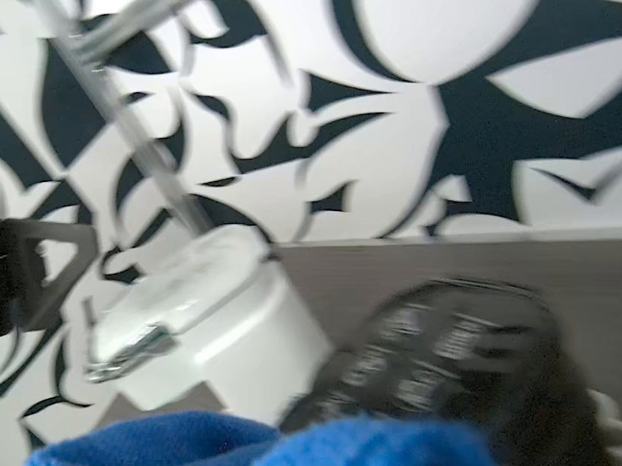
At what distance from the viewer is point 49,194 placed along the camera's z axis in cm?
75.6

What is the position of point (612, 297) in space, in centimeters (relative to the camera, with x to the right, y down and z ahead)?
(25.9, 6.1, 55.4)

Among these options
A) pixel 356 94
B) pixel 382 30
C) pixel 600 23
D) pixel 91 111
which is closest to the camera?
pixel 600 23

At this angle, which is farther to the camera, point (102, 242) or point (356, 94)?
point (102, 242)

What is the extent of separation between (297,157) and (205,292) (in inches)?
15.10

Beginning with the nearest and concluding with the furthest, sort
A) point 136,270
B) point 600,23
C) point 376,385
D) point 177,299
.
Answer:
1. point 376,385
2. point 177,299
3. point 600,23
4. point 136,270

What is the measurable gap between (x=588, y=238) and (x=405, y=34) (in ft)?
0.887

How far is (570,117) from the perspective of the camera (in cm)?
59.7

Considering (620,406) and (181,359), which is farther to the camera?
(620,406)

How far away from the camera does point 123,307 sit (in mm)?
459

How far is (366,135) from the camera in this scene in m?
0.703

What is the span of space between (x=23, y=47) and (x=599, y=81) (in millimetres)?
715

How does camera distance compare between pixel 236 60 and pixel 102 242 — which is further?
pixel 102 242

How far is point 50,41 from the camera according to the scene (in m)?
0.762

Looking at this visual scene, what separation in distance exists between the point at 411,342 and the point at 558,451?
0.258ft

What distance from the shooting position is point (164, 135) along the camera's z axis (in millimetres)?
863

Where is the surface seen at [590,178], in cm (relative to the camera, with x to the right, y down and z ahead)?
(26.5, -4.3, 62.8)

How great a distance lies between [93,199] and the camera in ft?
2.690

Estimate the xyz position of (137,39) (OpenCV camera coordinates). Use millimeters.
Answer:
(-260, -267, 747)

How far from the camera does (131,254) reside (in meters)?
0.876

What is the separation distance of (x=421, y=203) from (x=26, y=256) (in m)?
0.554

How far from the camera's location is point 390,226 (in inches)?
30.82

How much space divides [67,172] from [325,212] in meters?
0.422
